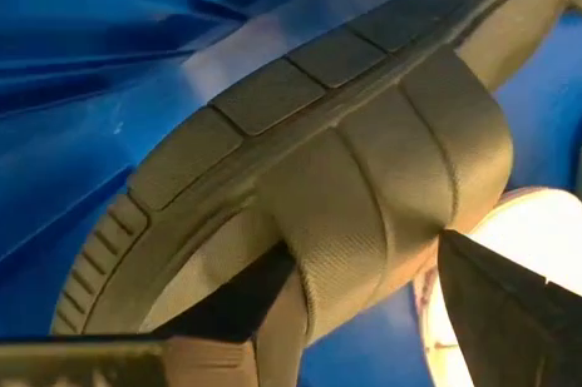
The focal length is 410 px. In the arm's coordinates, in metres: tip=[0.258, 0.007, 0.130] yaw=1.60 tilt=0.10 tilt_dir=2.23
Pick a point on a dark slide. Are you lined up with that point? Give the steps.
Dark slide: pixel (324, 165)
Spot straight below the gripper: (384, 246)
Error right in the image ≈ -0.015 m
Error up in the image ≈ 0.024 m
Image right, in the arm's axes = (cos(yaw), sin(yaw)) = (cos(1.60), sin(1.60)) = (-0.029, 1.000)
Image up, in the arm's axes = (-sin(yaw), cos(yaw)) = (-1.000, -0.029)
Move = error right × image right + error up × image up = -0.015 × (-0.029, 1.000) + 0.024 × (-1.000, -0.029) = (-0.024, -0.016) m
Target = tip + move = (0.258, 0.007) + (-0.024, -0.016) = (0.234, -0.009) m
Length of the move = √((-0.024)² + (-0.016)²) = 0.029 m
Lined up (within 0.02 m)? 0.029 ≥ 0.02, so no
